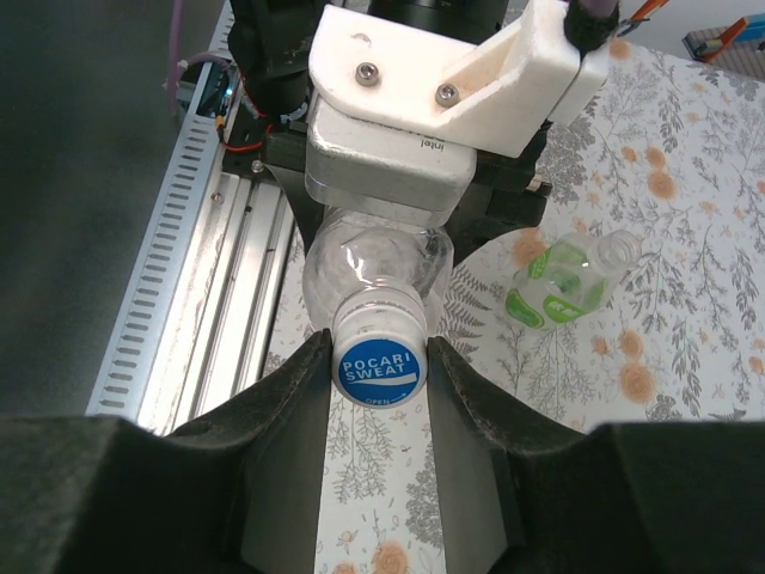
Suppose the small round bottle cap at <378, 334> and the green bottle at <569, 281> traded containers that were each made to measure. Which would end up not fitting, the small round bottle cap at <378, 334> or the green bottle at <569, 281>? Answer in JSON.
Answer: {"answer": "the green bottle"}
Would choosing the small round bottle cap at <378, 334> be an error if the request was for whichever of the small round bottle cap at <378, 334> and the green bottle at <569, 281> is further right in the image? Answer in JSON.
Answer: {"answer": "yes"}
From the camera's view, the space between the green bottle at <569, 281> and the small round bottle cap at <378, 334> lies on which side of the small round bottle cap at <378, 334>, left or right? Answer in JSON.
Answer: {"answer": "right"}
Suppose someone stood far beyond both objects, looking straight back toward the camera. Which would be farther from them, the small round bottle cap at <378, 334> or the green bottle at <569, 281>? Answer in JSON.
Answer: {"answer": "the small round bottle cap"}
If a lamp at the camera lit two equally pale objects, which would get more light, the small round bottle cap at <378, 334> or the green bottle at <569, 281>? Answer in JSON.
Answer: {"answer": "the small round bottle cap"}
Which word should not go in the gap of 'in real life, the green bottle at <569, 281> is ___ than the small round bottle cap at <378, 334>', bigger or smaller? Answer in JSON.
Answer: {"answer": "smaller"}
